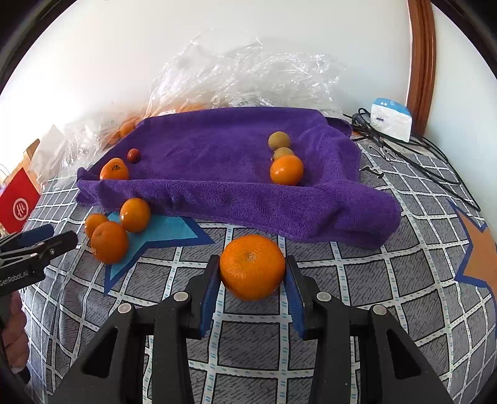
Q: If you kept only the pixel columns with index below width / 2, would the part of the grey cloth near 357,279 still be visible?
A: no
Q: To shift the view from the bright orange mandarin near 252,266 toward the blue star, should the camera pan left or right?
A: left
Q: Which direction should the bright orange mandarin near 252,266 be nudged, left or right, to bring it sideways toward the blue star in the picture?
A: left
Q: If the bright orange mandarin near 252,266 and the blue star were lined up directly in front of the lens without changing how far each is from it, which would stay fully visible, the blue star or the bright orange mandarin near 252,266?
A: the bright orange mandarin
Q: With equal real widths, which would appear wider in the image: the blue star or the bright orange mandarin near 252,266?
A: the bright orange mandarin
